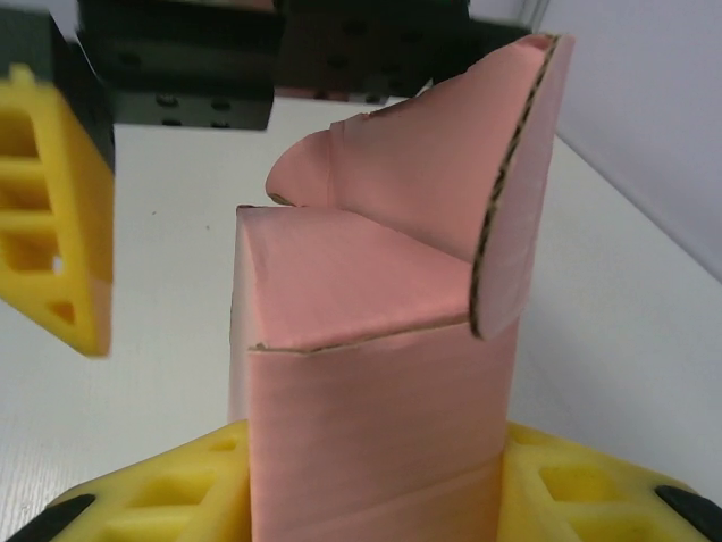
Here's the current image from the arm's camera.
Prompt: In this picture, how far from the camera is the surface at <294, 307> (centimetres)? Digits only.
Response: 6.3

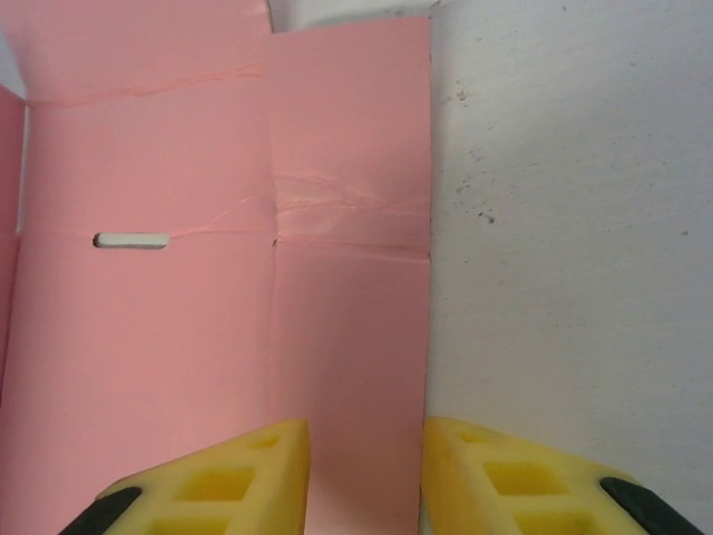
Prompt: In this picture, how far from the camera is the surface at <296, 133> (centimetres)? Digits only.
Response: 10.7

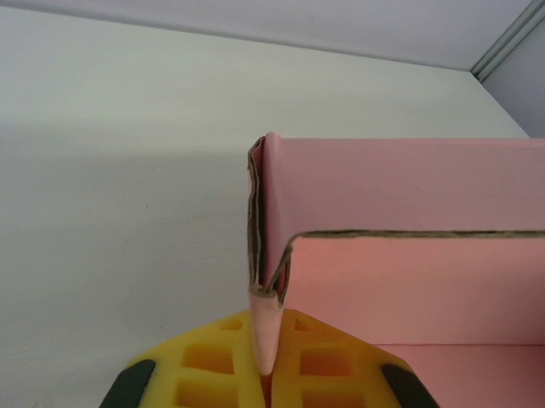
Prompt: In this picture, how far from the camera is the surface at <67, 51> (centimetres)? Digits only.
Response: 33.3

